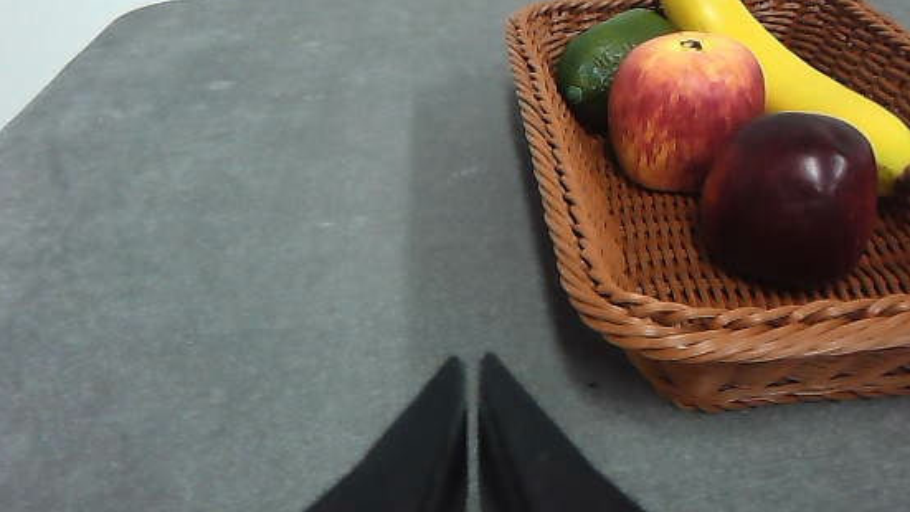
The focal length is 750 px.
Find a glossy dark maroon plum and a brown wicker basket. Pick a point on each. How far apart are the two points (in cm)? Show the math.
Glossy dark maroon plum: pixel (788, 189), depth: about 26.4 cm
Brown wicker basket: pixel (719, 341), depth: about 20.7 cm
Offset across the image: about 6.0 cm
Depth offset = 26.4 - 20.7 = 5.7 cm
Straight-line distance = sqrt(offset across the image^2 + depth offset^2) = sqrt(6.0^2 + 5.7^2) = 8.3 cm
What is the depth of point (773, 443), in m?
0.25
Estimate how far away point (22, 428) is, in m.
0.27
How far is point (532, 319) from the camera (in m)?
0.30
